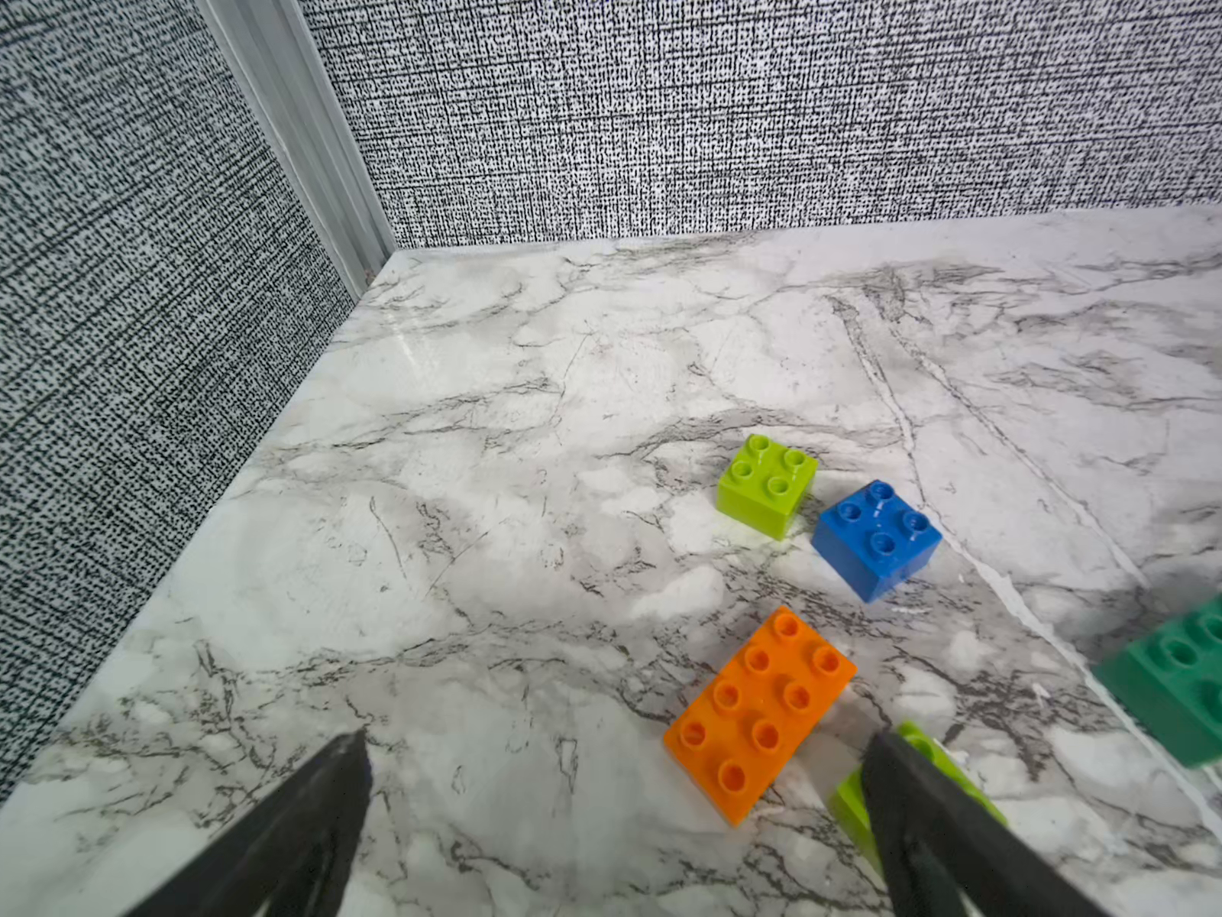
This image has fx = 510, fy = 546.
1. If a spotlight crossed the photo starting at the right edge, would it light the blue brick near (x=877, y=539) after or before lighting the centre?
before
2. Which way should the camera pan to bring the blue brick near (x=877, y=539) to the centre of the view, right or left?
right
